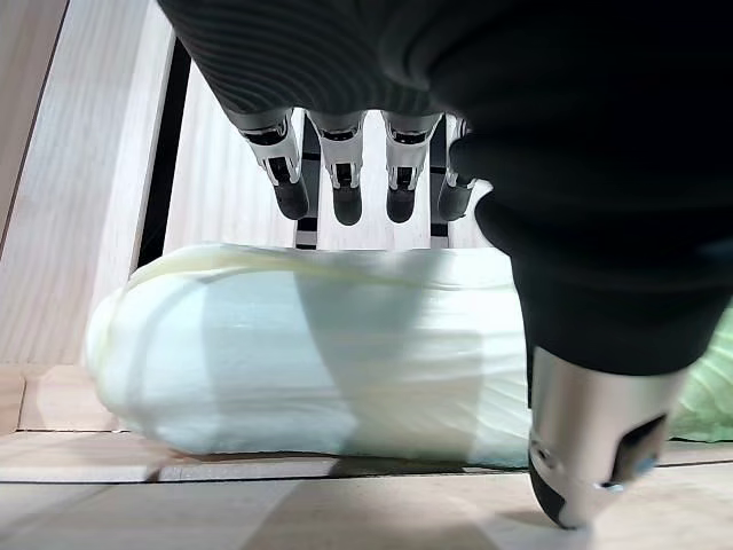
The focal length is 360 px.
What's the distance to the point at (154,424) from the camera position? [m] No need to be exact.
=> 0.13 m, roughly.
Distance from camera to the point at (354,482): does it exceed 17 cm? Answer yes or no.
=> No
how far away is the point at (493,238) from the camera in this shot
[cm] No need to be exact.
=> The camera is 7 cm from the point at (493,238).
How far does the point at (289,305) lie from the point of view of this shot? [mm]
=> It's 132 mm away.
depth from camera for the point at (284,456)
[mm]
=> I'd say 142 mm.
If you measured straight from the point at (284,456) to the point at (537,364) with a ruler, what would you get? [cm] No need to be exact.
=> Roughly 11 cm.
